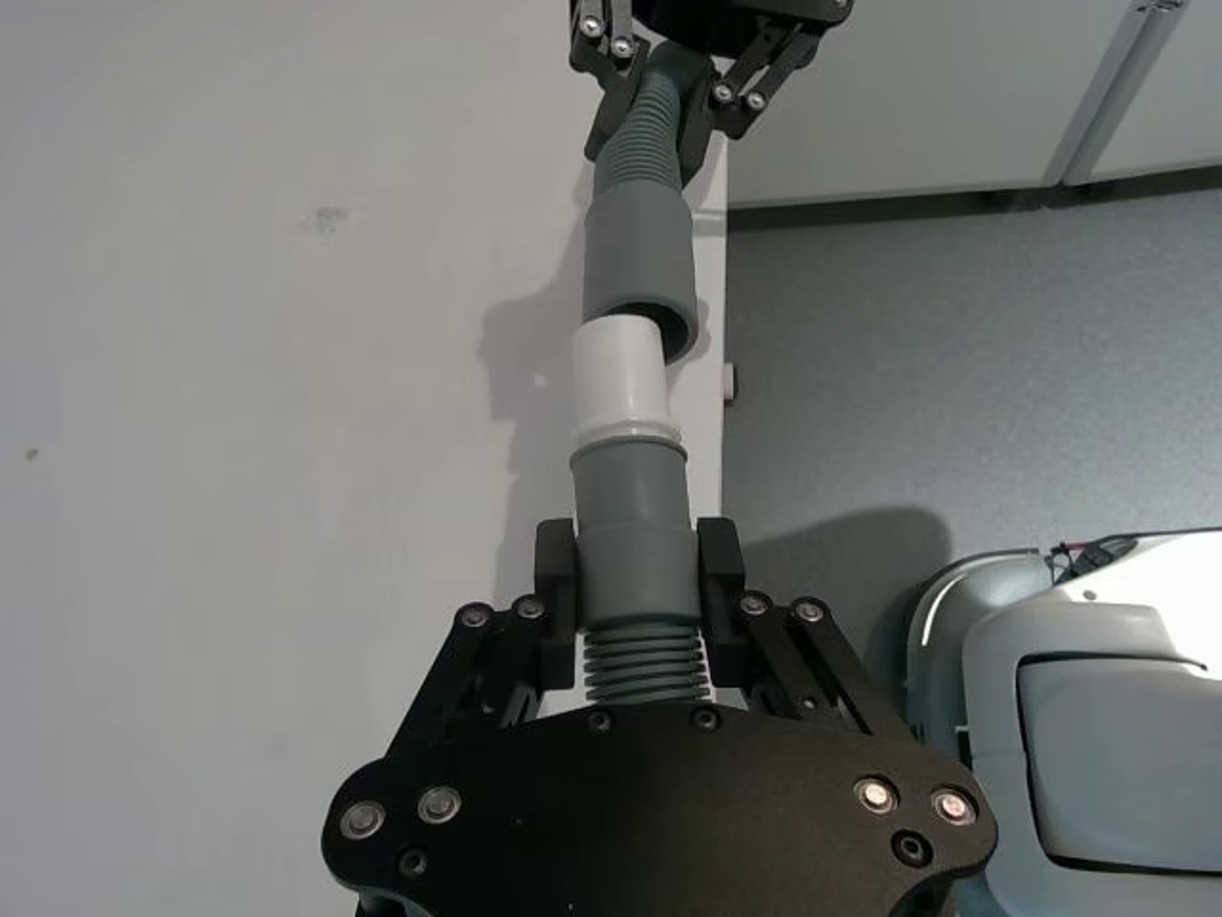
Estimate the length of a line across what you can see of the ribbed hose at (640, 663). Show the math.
Real span ≈ 2.4 cm
Edges: (585, 664), (701, 662)
Span in pixels = √((701 − 585)² + (664 − 662)²) = 116 px
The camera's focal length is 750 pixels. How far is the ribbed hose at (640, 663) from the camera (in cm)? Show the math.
Depth = focal length × real span ÷ span in pixels = 750 × 2.4 ÷ 116 = 15.5 cm
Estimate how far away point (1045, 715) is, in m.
0.614
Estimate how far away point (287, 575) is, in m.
0.280
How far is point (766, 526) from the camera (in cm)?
105.1
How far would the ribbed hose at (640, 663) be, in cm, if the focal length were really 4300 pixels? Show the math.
Depth = focal length × real span ÷ span in pixels = 4300 × 2.4 ÷ 116 = 89.0 cm
